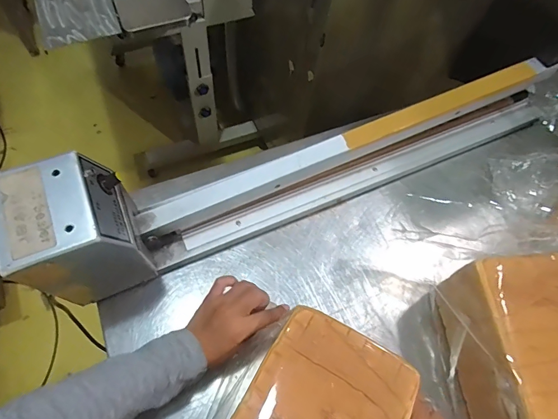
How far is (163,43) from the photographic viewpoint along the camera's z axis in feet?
4.886

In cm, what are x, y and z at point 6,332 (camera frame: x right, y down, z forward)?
(-95.9, 43.3, 128.4)

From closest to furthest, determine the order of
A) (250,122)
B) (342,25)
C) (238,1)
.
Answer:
(238,1) < (342,25) < (250,122)

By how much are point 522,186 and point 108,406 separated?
62.0cm

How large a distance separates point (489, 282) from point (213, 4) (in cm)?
92.4

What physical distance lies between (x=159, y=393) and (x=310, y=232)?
30.2 cm

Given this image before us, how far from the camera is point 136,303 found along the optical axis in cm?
51.8

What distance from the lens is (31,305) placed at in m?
1.298

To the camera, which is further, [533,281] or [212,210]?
[212,210]

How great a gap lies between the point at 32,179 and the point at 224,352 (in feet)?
0.872

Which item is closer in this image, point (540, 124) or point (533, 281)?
point (533, 281)

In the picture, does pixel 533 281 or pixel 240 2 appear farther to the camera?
pixel 240 2

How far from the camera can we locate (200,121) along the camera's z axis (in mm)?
1352

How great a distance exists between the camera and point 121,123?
1.599 m

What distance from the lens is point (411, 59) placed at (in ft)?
4.162

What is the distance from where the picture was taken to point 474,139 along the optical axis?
2.188ft

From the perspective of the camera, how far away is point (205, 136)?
141.7 centimetres

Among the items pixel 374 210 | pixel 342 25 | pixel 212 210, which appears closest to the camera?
pixel 212 210

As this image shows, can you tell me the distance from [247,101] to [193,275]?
1.100 m

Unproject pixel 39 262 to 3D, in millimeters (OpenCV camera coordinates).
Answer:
(-220, 49, 338)

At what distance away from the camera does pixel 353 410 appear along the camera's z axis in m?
0.360

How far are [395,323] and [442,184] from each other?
252 mm

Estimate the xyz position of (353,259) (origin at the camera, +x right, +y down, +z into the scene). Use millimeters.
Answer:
(108, 73, 572)
